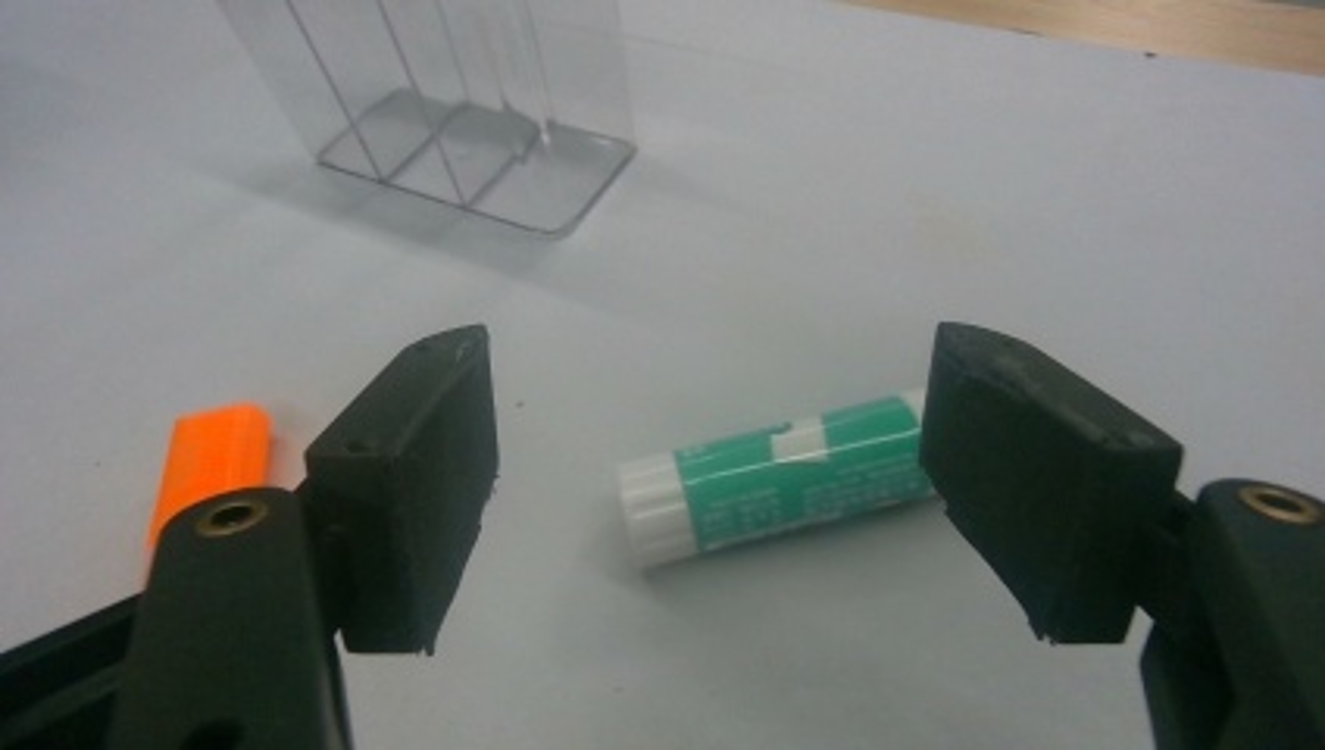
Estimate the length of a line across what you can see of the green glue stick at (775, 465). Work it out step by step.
True size ≈ 2.4 cm
Edge pixels: (767, 430), (792, 530)
Size in the image = √((792 − 767)² + (530 − 430)²) = 103 px
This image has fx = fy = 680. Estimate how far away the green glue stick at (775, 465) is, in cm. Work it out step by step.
Distance = focal length × true size ÷ size in the image = 680 × 2.4 ÷ 103 = 15.8 cm
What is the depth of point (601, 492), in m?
0.183
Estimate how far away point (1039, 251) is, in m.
0.219
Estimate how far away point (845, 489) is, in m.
0.156
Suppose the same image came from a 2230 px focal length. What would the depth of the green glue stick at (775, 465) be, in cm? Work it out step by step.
Distance = focal length × true size ÷ size in the image = 2230 × 2.4 ÷ 103 = 52.0 cm
